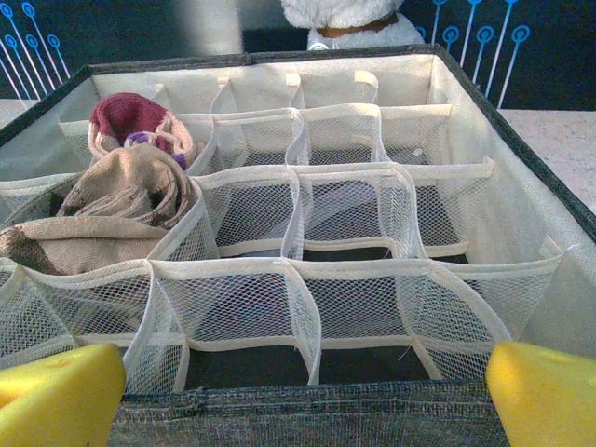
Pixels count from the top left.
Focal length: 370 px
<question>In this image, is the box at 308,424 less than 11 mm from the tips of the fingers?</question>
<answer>no</answer>
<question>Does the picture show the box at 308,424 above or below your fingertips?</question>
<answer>below</answer>
